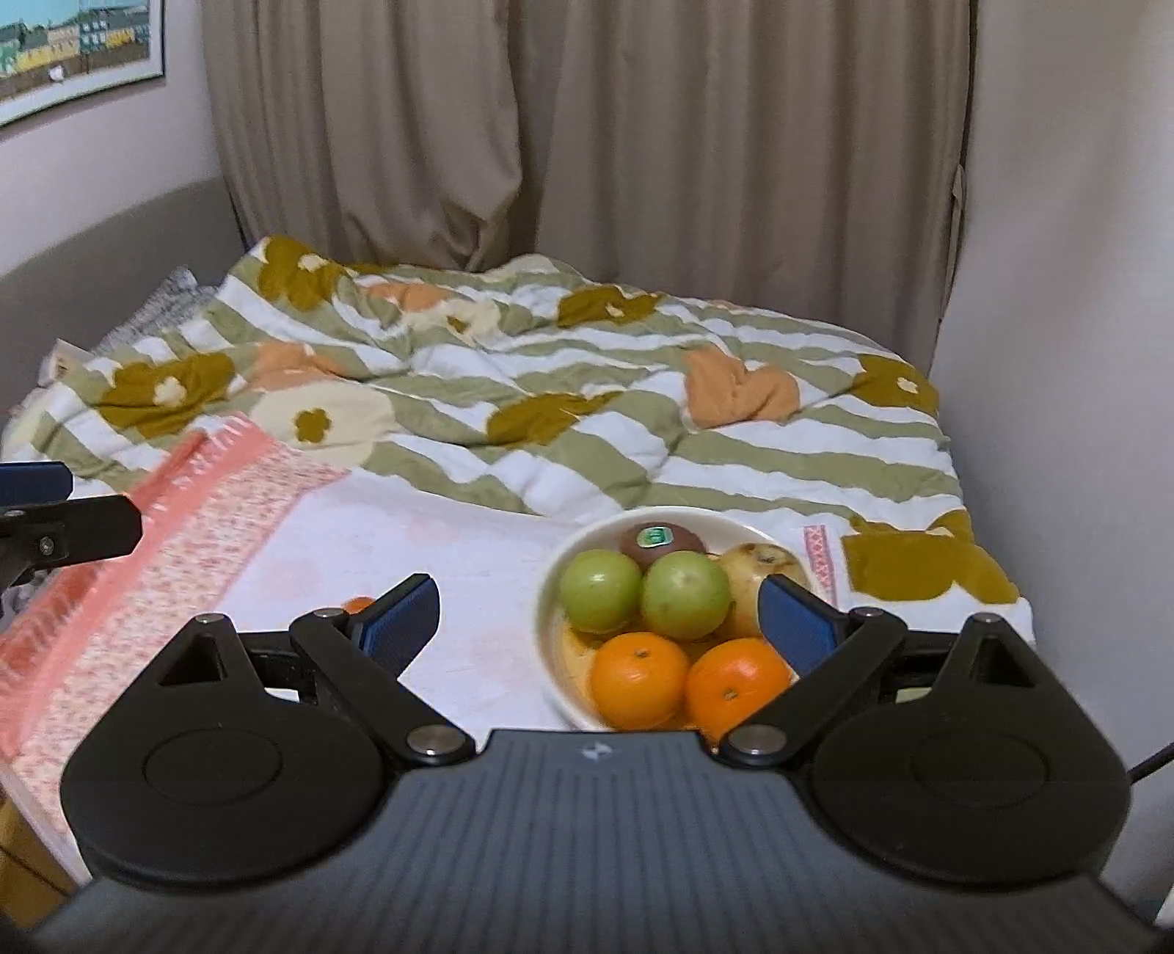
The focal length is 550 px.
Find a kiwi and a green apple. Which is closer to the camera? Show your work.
Kiwi: pixel (646, 541), depth ≈ 37.0 cm
Green apple: pixel (601, 581), depth ≈ 33.6 cm
Compare the depths: 33.6 < 37.0
Answer: green apple
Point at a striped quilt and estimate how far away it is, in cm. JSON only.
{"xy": [527, 385], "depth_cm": 96.3}
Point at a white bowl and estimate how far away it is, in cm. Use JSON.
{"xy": [719, 531], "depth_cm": 40.5}
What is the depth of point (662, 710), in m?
0.277
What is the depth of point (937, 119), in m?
0.934
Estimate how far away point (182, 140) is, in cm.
114.4
